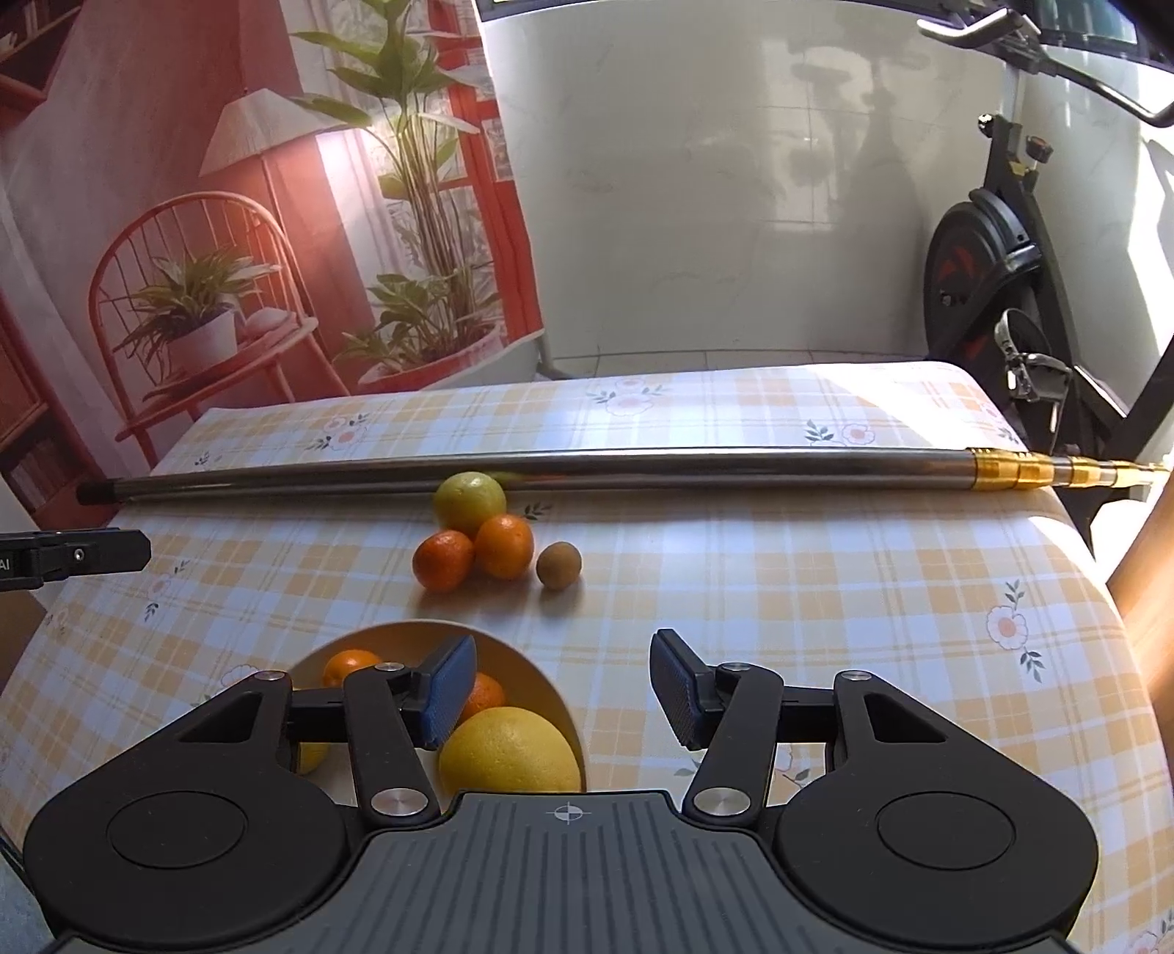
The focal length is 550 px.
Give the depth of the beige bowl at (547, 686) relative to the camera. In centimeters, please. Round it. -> 24
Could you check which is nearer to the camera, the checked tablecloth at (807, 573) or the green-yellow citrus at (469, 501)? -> checked tablecloth
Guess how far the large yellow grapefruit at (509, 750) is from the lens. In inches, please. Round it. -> 8
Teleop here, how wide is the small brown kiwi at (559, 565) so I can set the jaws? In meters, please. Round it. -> 0.03
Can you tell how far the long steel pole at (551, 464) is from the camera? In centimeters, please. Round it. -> 36
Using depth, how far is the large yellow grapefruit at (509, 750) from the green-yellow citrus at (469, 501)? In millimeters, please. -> 174
